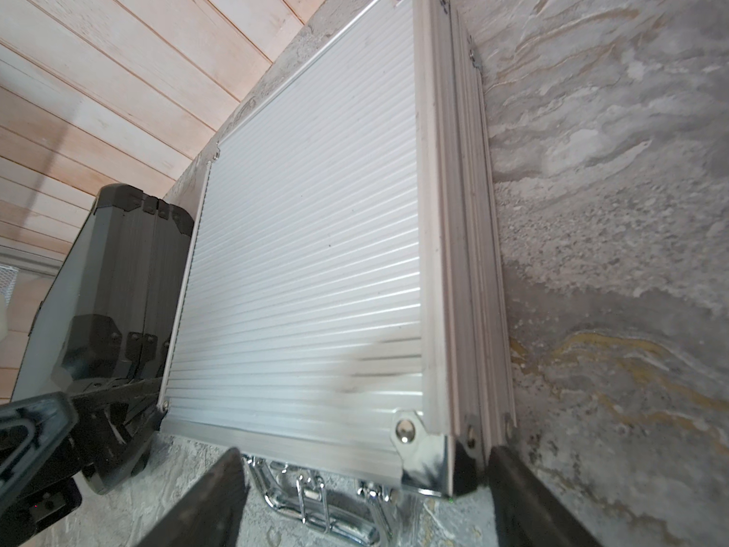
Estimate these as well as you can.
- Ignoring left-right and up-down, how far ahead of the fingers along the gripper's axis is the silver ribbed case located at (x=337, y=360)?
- 34 mm
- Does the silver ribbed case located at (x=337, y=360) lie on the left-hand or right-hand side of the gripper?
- left
